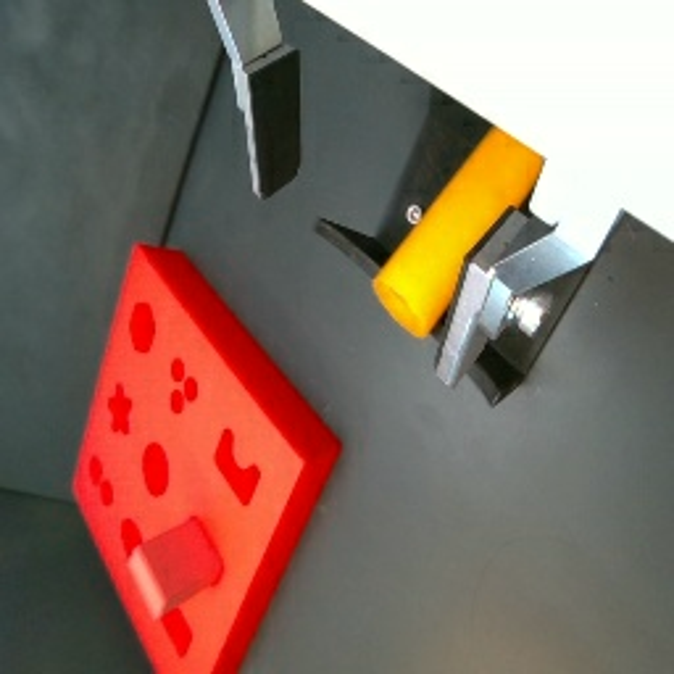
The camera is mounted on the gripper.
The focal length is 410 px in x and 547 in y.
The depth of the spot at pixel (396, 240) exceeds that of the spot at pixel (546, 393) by 4.1 centimeters.
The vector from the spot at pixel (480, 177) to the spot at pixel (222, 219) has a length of 24.6 centimeters.
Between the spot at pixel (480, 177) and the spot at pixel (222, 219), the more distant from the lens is the spot at pixel (222, 219).
